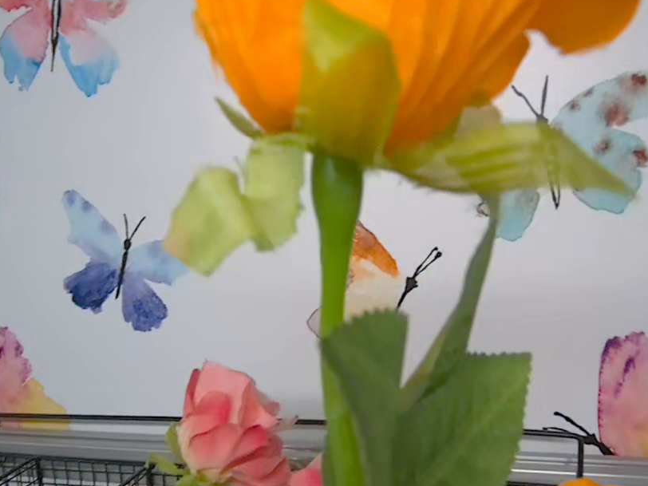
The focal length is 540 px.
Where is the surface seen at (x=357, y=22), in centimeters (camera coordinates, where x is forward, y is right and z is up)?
(6.4, 0.4, 2.4)

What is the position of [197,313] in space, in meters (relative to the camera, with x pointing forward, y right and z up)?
(0.471, -0.109, -0.058)

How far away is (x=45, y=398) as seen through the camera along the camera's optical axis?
511 mm

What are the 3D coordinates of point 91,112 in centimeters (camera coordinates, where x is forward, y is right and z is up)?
(48.4, -20.2, 10.5)

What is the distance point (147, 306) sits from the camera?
483mm

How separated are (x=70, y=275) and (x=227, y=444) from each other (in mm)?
289

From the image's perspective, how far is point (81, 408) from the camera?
50.3cm

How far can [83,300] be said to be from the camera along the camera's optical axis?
497 millimetres

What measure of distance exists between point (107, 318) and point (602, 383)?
420 mm

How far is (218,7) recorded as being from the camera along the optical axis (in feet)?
0.229

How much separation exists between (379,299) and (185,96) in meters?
0.228

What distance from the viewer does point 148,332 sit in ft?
1.586

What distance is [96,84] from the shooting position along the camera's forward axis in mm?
482

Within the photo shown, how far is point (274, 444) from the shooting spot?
297 millimetres

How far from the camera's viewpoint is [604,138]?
383 mm

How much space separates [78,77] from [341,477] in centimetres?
49.0
